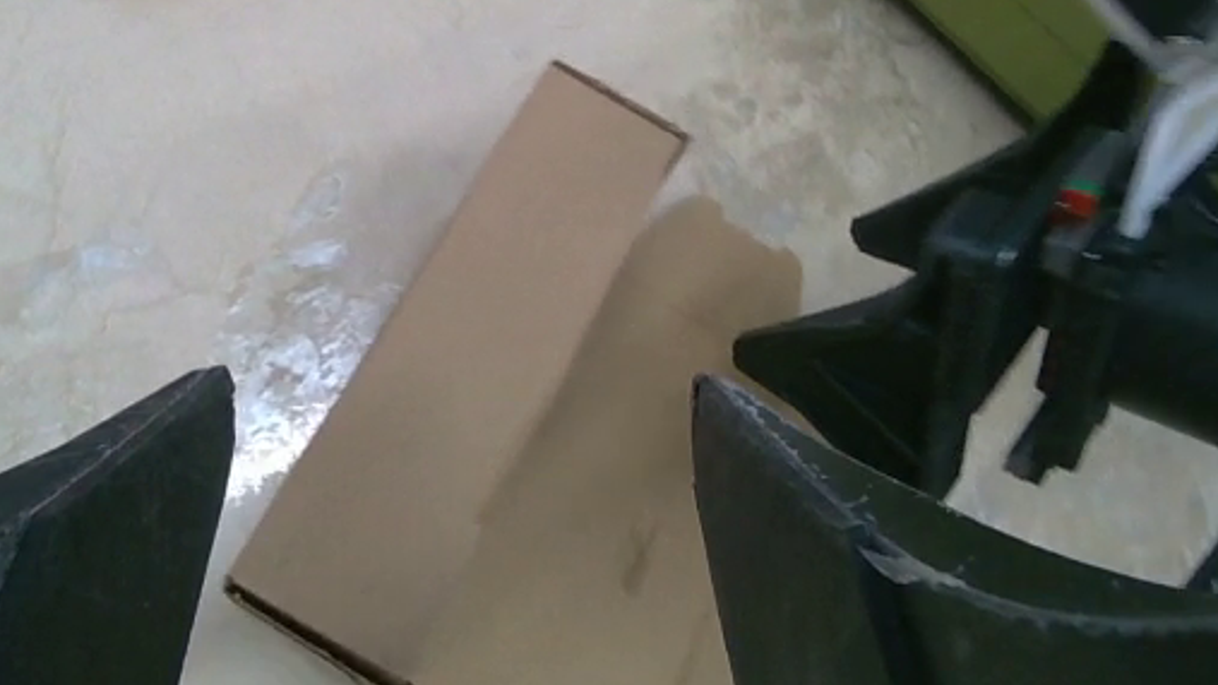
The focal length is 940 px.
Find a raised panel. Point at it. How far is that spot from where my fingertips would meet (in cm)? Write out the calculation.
Where the fingertips would meet: pixel (458, 391), depth ≈ 14.8 cm
Raised panel: pixel (474, 376), depth ≈ 25.1 cm
Forward = object depth - fingertip depth = 25.1 - 14.8 = 10.3 cm
Right of the fingertips ≈ -0.1 cm
Down from the fingertips ≈ 1.3 cm
Distance = sqrt(forward^2 + right^2 + down^2) = sqrt(10.3^2 + (-0.1)^2 + 1.3^2) = 10.4 cm
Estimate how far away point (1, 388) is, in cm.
29.9
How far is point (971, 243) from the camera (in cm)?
20.4
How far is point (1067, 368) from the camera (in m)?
0.23
